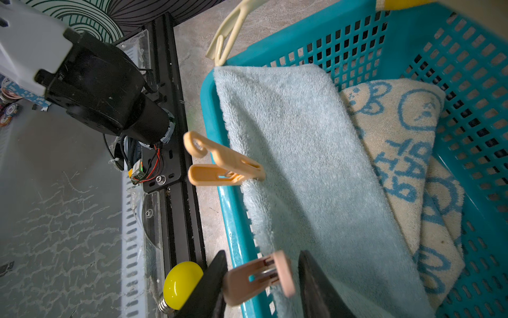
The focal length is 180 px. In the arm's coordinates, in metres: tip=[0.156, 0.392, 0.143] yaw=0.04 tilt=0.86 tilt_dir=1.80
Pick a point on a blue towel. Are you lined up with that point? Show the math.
Blue towel: at (318, 207)
Spot straight below the gripper: (259, 259)
Error right in the picture ~ 0.038 m
Error up in the picture ~ 0.032 m
Picture right, in the arm's axes = (cos(yaw), sin(yaw)) = (cos(0.04), sin(0.04)) = (0.999, 0.040)
Picture up, in the arm's axes = (-sin(yaw), cos(yaw)) = (-0.040, 0.999)
Move = error right * picture right + error up * picture up = 0.038 * (0.999, 0.040) + 0.032 * (-0.040, 0.999) = (0.037, 0.033) m
Target = tip + move = (0.156, 0.392) + (0.037, 0.033) = (0.193, 0.425) m
Length of the move = sqrt(0.037**2 + 0.033**2) = 0.050 m
Lined up (within 0.02 m)? 0.050 >= 0.02, so no
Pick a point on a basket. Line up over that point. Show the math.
Basket: at (422, 43)
Spot straight below the gripper: (259, 259)
Error right in the picture ~ 0.167 m
Error up in the picture ~ 0.194 m
Picture right, in the arm's axes = (cos(yaw), sin(yaw)) = (cos(0.04), sin(0.04)) = (0.999, 0.040)
Picture up, in the arm's axes = (-sin(yaw), cos(yaw)) = (-0.040, 0.999)
Move = error right * picture right + error up * picture up = 0.167 * (0.999, 0.040) + 0.194 * (-0.040, 0.999) = (0.159, 0.200) m
Target = tip + move = (0.156, 0.392) + (0.159, 0.200) = (0.315, 0.592) m
Length of the move = sqrt(0.159**2 + 0.200**2) = 0.256 m
Lined up already (within 0.02 m)? 0.256 >= 0.02, so no
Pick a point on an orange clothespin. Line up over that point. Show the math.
Orange clothespin: at (235, 168)
Spot straight below the gripper: (259, 259)
Error right in the picture ~ -0.012 m
Error up in the picture ~ 0.045 m
Picture right, in the arm's axes = (cos(yaw), sin(yaw)) = (cos(0.04), sin(0.04)) = (0.999, 0.040)
Picture up, in the arm's axes = (-sin(yaw), cos(yaw)) = (-0.040, 0.999)
Move = error right * picture right + error up * picture up = -0.012 * (0.999, 0.040) + 0.045 * (-0.040, 0.999) = (-0.014, 0.044) m
Target = tip + move = (0.156, 0.392) + (-0.014, 0.044) = (0.142, 0.436) m
Length of the move = sqrt((-0.014)**2 + 0.044**2) = 0.046 m
Lined up already (within 0.02 m)? 0.046 >= 0.02, so no
